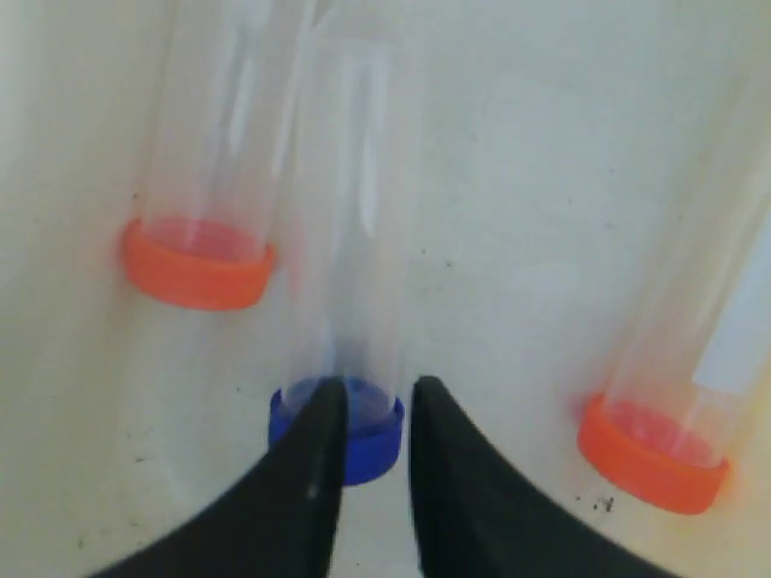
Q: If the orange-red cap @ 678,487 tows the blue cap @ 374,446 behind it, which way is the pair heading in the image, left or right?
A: right
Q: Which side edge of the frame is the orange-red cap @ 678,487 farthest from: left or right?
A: left
